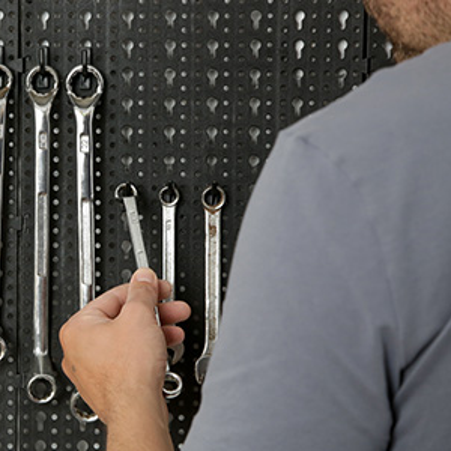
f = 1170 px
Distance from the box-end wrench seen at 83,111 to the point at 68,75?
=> roughly 34 millimetres
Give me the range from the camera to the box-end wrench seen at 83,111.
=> 999 millimetres from the camera.
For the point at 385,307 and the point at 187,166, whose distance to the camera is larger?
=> The more distant is the point at 187,166.
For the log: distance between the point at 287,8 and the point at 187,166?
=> Around 160 millimetres.
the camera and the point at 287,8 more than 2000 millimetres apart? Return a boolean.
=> False
